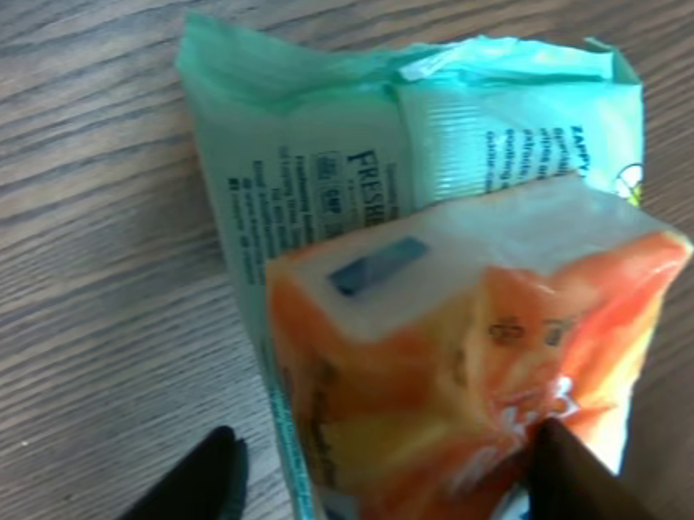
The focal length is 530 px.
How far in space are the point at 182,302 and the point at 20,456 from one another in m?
0.082

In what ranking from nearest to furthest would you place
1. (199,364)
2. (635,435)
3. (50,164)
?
(50,164), (199,364), (635,435)

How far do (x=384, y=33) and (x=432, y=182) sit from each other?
12.0 cm

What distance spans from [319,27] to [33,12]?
82mm

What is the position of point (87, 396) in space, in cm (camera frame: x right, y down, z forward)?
(-9.3, 4.9, 19.4)

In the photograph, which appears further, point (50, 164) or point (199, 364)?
point (199, 364)

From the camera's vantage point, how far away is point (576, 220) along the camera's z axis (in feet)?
0.247

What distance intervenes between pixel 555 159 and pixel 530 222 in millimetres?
13

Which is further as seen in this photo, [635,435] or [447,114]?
[635,435]

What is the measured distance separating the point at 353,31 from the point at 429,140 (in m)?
0.116

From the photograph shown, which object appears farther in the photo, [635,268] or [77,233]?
[77,233]

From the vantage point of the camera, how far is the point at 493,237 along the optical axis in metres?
0.073

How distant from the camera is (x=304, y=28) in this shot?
17.2 centimetres

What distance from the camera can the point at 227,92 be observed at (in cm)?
7.6

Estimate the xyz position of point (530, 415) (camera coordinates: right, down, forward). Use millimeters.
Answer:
(26, 22, 75)

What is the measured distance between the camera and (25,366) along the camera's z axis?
186mm

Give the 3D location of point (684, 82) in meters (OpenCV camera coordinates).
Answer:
(0.136, -0.071, 0.207)

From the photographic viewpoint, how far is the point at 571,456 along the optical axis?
0.230 feet

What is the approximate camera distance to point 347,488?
75 mm

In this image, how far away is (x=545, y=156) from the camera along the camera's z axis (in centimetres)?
8.0

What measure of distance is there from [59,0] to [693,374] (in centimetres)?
30.8

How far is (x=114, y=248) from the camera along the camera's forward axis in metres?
0.180

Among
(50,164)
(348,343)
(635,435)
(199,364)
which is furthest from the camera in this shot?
(635,435)
